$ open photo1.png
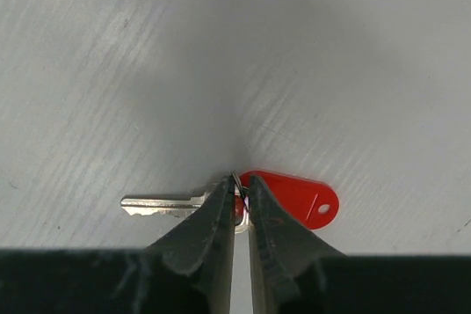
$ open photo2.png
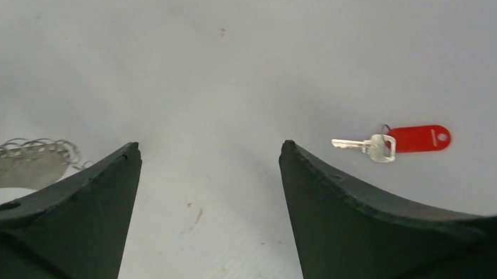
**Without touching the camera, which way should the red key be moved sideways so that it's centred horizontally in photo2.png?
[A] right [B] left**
B

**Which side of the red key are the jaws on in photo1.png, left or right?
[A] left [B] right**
A

